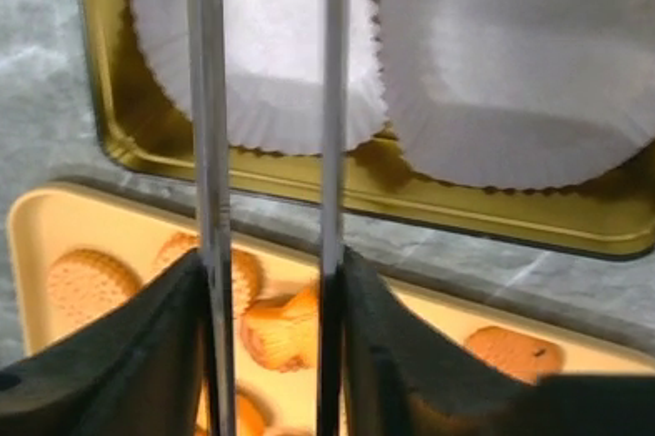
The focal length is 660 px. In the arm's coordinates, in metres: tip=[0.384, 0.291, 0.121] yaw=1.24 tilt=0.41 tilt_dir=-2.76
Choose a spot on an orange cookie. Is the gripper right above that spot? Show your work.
Orange cookie: at (525, 356)
Going straight down, the gripper lands at: (352, 108)
Gap right in the image ≈ 0.074 m
Gap up in the image ≈ -0.110 m
Image right, in the arm's axes = (cos(yaw), sin(yaw)) = (cos(1.24), sin(1.24)) = (0.325, 0.946)
Image up, in the arm's axes = (-sin(yaw), cos(yaw)) = (-0.946, 0.325)
Move = gap right × image right + gap up × image up = 0.074 × (0.325, 0.946) + (-0.110) × (-0.946, 0.325) = (0.128, 0.034) m
Target = tip + move = (0.384, 0.291) + (0.128, 0.034) = (0.512, 0.325) m
Length of the move = √(0.128² + 0.034²) = 0.132 m
Lined up (within 0.02 m)? 0.132 ≥ 0.02, so no
